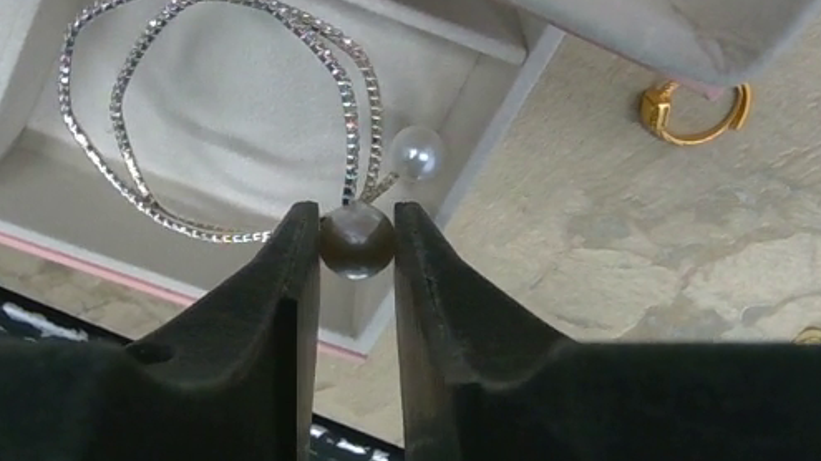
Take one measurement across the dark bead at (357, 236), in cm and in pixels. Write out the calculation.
Physical size ≈ 1.4 cm
Opposite edges: (357, 201), (357, 279)
Size in the image = 279 - 201 = 78 px
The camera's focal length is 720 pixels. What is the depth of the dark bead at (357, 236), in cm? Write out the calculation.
Distance = focal length × physical size / size in the image = 720 × 1.4 / 78 = 12.9 cm
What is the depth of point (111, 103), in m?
0.174
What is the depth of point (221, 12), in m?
0.162
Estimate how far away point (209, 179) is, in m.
0.185
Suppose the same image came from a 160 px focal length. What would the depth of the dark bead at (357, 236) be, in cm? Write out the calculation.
Distance = focal length × physical size / size in the image = 160 × 1.4 / 78 = 2.9 cm
